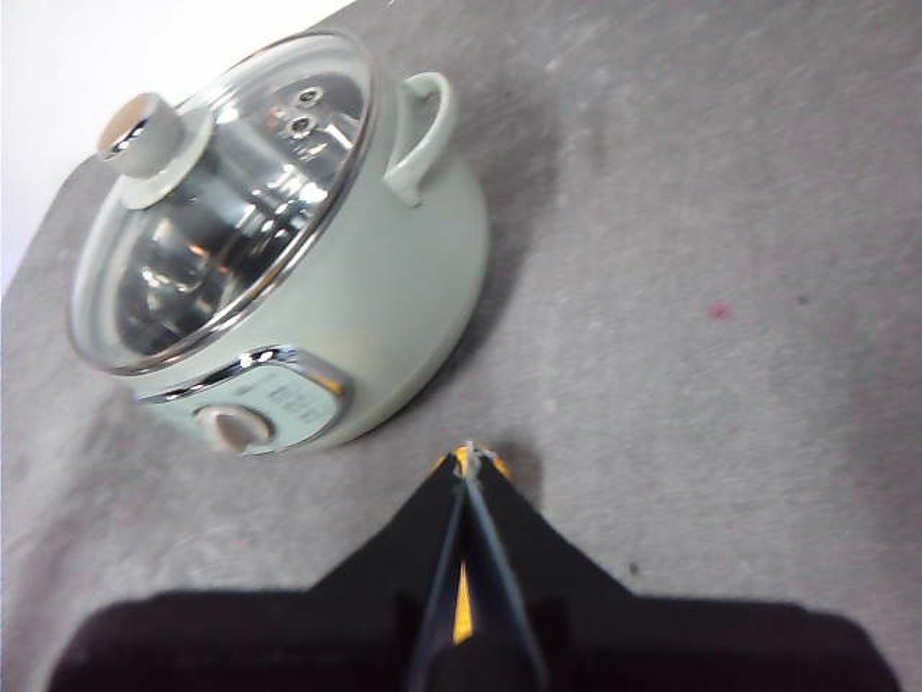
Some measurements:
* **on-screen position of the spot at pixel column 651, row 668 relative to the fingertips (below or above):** Below.
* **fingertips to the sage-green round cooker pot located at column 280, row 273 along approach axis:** 19 cm.
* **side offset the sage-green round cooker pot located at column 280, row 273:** 9 cm to the left.
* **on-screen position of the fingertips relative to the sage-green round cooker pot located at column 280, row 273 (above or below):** Below.
